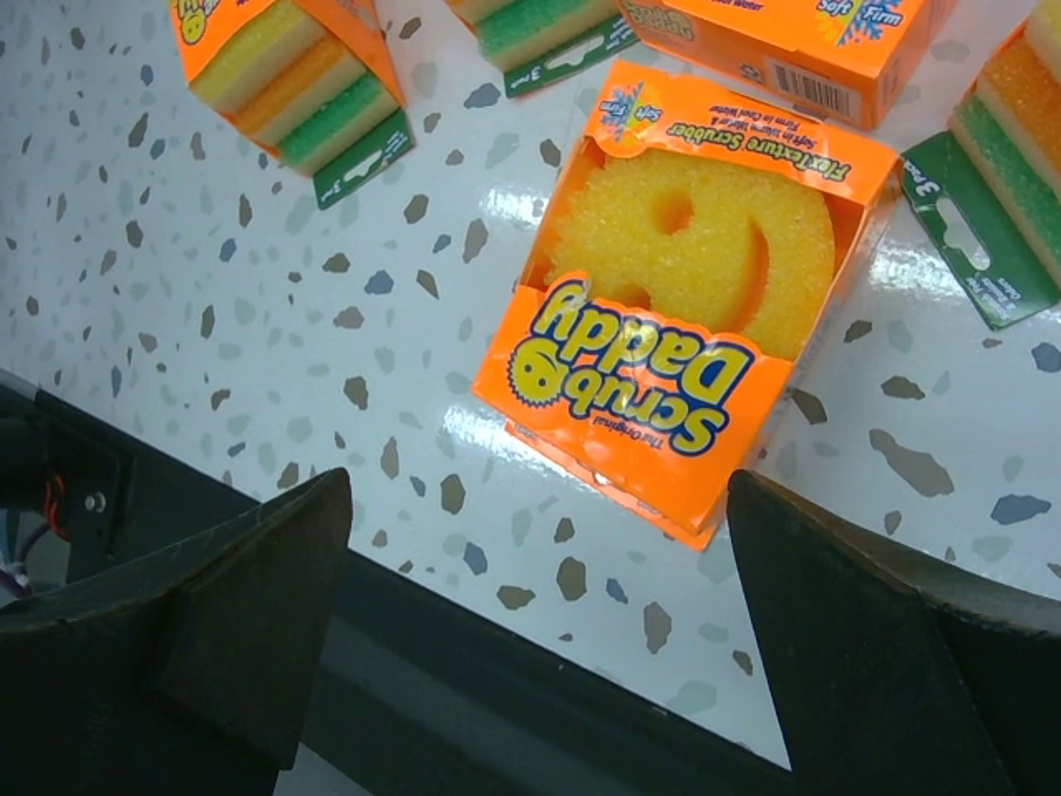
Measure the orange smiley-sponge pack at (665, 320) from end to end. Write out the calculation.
Physical size ≈ 15.4 cm
Opposite edges: (589, 484), (767, 105)
Apparent size = √((767 − 589)² + (484 − 105)²) = 419 px
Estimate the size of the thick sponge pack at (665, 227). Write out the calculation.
Physical size ≈ 9.4 cm
Opposite edges: (573, 196), (829, 283)
Apparent size = √((829 − 573)² + (283 − 196)²) = 270 px
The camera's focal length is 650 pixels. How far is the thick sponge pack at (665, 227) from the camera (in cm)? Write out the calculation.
Depth = focal length × physical size ÷ apparent size = 650 × 9.4 ÷ 270 = 22.6 cm
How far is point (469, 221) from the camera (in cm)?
30.4
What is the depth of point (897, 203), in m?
0.219
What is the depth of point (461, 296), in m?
0.306
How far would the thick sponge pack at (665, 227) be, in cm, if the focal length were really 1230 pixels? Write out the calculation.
Depth = focal length × physical size ÷ apparent size = 1230 × 9.4 ÷ 270 = 42.8 cm
